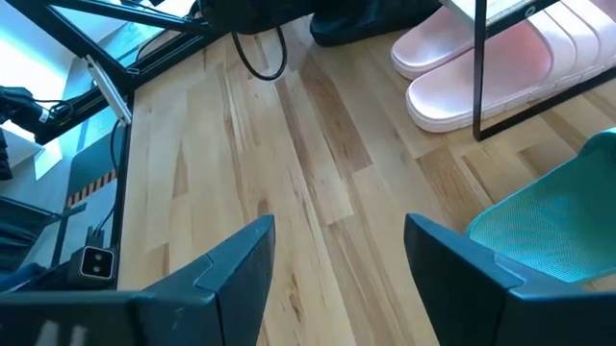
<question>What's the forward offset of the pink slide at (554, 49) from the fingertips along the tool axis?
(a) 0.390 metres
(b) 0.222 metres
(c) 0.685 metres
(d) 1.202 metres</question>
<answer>(b)</answer>
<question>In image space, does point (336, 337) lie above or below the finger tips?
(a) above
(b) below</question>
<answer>(b)</answer>
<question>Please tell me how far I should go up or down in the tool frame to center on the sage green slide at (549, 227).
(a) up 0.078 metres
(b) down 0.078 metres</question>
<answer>(b)</answer>
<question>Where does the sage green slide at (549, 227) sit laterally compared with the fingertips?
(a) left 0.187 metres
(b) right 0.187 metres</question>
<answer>(b)</answer>
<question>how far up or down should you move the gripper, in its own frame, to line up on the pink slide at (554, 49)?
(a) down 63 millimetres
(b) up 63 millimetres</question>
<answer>(b)</answer>
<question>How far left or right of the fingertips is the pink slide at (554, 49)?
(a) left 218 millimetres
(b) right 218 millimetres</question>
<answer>(b)</answer>
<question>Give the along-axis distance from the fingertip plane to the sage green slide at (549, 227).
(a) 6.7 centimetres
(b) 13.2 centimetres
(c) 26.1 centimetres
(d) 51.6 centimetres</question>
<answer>(b)</answer>
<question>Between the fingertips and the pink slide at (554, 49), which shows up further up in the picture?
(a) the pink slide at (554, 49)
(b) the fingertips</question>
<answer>(a)</answer>
